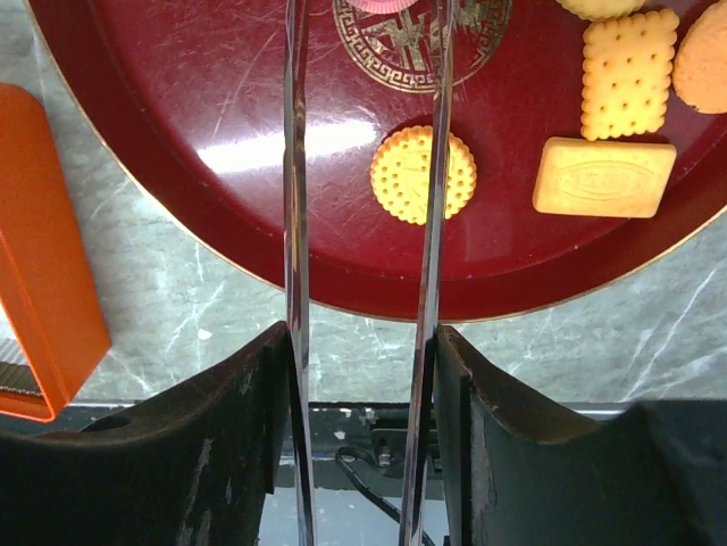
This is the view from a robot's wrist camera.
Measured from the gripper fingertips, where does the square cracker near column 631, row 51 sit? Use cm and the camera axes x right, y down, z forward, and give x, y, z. 10.0, -10.2, 3.7
